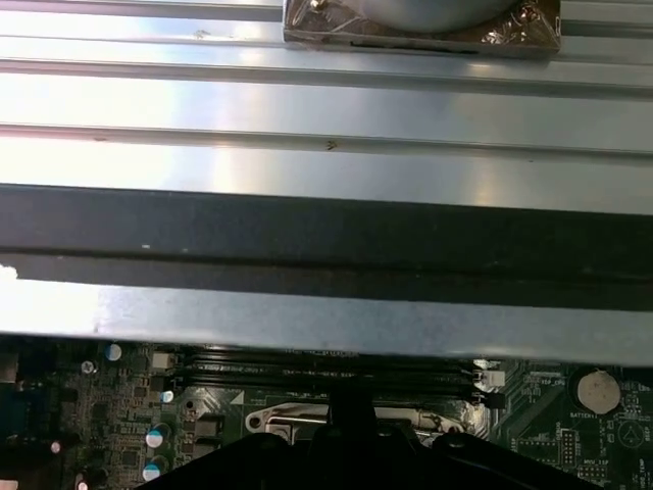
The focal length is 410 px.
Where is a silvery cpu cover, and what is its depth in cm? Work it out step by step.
Location: (506, 28)
Endpoints: (285, 28), (559, 28)
Size in the image = 559 − 285 = 274 px
Actual size ≈ 15.8 cm
Depth = focal length × actual size ÷ size in the image = 410 × 15.8 ÷ 274 = 23.6 cm
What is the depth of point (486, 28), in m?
0.230
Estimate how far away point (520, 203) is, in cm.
23.1
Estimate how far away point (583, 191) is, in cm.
23.1
